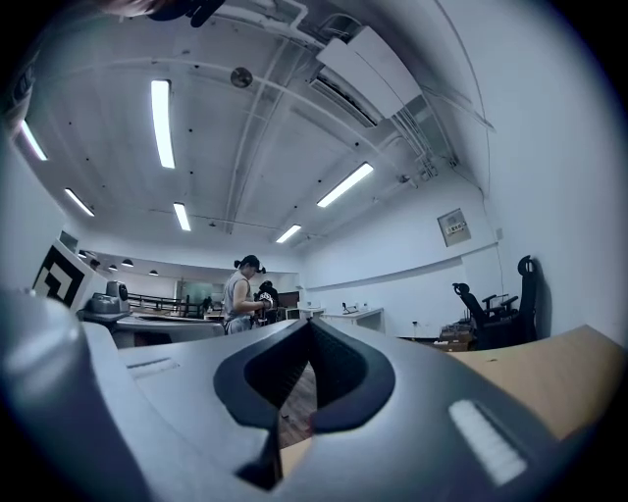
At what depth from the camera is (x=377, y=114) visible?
1.183 meters

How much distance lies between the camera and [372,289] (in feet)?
10.364

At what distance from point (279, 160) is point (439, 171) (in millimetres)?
2850

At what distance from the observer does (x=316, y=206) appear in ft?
11.549

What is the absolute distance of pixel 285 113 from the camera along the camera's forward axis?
1503mm

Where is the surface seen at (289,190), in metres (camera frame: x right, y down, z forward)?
(-0.449, -1.185, 3.012)

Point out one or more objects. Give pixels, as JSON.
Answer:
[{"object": "tabletop", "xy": [549, 377]}]

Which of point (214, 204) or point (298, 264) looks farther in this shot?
point (298, 264)

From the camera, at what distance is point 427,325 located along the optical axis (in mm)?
2079

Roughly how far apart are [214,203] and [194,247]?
1773 mm

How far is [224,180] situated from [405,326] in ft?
14.928

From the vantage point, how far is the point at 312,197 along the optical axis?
3.230 meters

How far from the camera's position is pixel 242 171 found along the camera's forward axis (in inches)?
94.36

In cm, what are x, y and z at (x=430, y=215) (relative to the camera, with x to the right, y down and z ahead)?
(210.9, -56.1, 220.3)

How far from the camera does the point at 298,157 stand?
2.241 meters

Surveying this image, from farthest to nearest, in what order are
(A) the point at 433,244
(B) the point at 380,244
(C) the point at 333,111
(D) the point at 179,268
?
(D) the point at 179,268 → (B) the point at 380,244 → (A) the point at 433,244 → (C) the point at 333,111

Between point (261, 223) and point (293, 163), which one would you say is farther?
point (261, 223)

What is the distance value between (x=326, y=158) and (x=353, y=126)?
693mm
